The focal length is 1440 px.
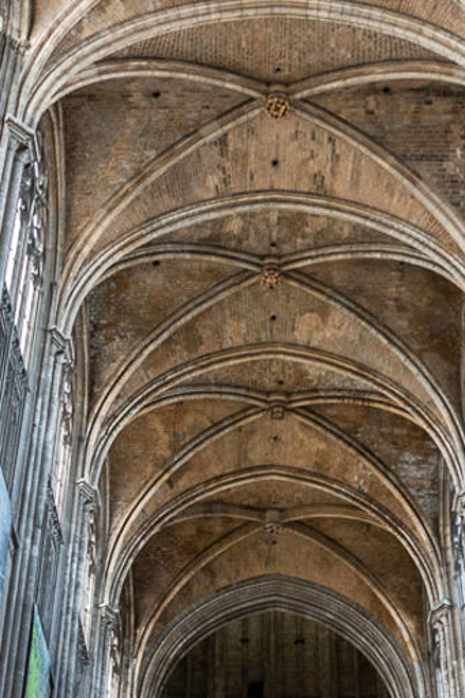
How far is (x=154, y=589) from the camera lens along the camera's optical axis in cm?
3628

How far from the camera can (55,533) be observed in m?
24.1

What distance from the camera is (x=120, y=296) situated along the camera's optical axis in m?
28.6

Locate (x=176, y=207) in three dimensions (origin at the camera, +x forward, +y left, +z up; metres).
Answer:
(25.99, 1.00, 2.52)

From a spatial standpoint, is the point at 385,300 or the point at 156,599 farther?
the point at 156,599

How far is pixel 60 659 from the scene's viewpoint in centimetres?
2369

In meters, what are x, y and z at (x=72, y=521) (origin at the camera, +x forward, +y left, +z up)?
(25.65, 2.85, -3.09)

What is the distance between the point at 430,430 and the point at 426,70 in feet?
27.8

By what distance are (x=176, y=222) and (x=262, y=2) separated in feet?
16.3

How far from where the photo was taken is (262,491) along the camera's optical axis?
35196 millimetres

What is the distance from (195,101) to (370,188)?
3.52m

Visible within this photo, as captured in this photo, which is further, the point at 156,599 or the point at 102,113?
the point at 156,599

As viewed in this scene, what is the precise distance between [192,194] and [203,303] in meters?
3.26

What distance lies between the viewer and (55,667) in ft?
75.9

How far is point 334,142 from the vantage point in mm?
25437

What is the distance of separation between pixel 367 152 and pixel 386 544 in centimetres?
1389

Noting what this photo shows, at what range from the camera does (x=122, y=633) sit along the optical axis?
115ft

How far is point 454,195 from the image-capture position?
82.1ft

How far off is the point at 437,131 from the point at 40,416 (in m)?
8.57

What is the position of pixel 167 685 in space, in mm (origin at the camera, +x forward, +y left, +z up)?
(41426, 1908, -9783)

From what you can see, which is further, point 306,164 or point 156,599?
point 156,599
